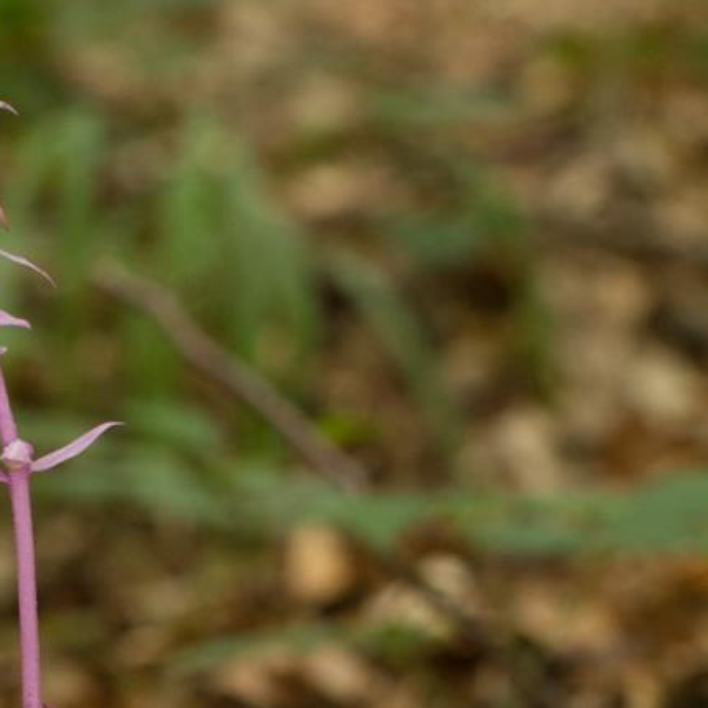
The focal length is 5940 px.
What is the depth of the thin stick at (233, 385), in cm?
172.3
